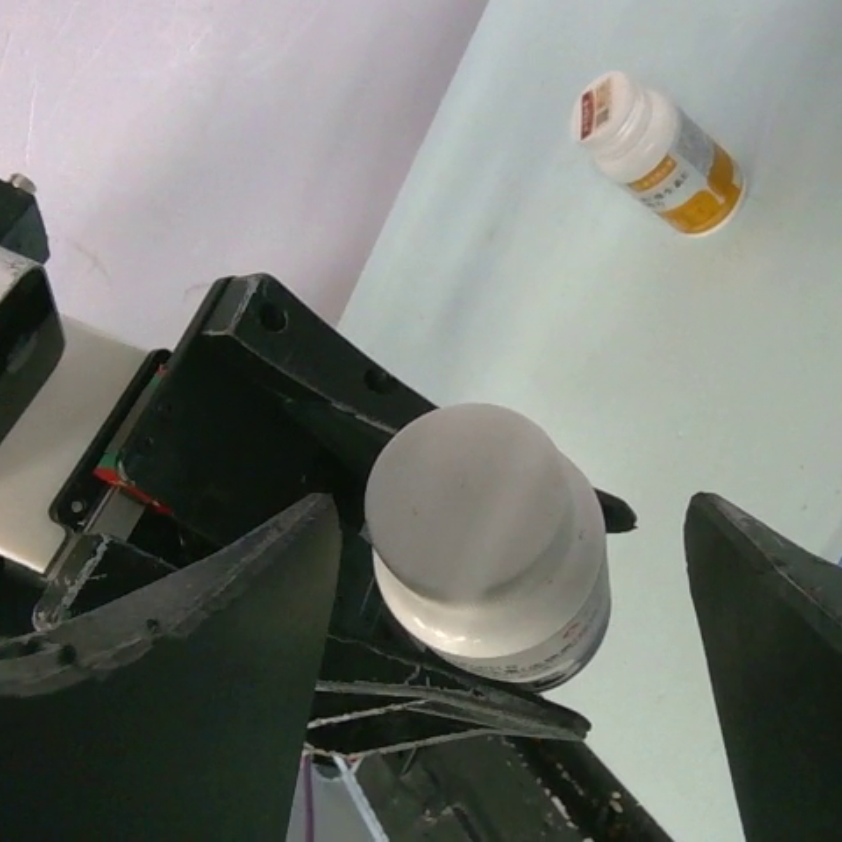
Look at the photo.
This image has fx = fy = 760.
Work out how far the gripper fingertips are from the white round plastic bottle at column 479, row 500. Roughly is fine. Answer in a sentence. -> Distance from the claw tips to the white round plastic bottle at column 479, row 500 is estimated at 1 cm.
